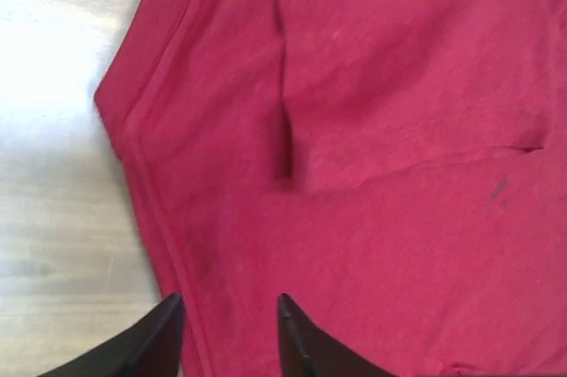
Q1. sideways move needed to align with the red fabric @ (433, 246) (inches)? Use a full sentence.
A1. To be in line with the red fabric @ (433, 246), the fingertips should slide 5 inches right.

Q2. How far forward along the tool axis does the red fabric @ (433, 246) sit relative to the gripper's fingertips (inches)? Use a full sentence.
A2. The red fabric @ (433, 246) lies ahead of the gripper tips, along the gripper axis, by 4 inches.

